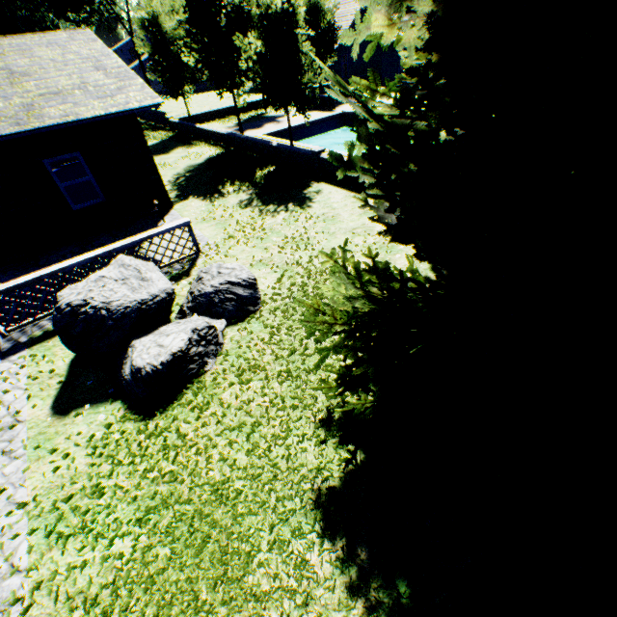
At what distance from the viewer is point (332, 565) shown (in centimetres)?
337

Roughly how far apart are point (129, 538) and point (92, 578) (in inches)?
18.3

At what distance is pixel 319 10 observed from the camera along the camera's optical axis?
26.3m

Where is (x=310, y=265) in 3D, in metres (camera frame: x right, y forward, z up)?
(0.06, 7.88, 1.10)

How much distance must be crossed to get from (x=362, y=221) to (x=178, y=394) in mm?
7087

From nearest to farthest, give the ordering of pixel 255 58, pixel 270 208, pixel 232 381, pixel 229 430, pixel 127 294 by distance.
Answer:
pixel 229 430
pixel 232 381
pixel 127 294
pixel 270 208
pixel 255 58

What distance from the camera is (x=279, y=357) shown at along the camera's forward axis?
566cm

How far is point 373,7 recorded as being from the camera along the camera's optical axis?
8.86 feet

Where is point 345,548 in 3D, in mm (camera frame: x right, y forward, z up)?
(419, 3480, -2703)

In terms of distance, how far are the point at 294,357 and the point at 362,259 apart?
351cm

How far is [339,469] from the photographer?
4113mm

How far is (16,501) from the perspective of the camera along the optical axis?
4289 millimetres

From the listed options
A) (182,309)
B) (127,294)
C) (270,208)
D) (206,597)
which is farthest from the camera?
(270,208)

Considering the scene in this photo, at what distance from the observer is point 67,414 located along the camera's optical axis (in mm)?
5316

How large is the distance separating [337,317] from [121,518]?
12.7ft

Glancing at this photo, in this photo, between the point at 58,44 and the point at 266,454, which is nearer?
the point at 266,454

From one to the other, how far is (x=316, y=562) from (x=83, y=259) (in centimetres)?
775

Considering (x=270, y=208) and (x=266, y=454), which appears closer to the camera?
(x=266, y=454)

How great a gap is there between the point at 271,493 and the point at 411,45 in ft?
16.8

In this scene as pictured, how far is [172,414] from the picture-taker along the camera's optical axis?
5.03m

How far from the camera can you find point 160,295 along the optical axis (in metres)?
6.07

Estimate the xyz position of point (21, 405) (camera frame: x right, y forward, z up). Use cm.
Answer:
(-518, 557, -175)

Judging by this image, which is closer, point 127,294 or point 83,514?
point 83,514
